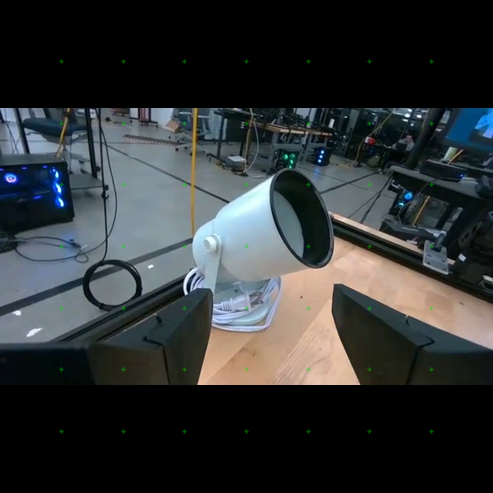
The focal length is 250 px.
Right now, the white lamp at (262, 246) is 133 mm from the gripper tips.
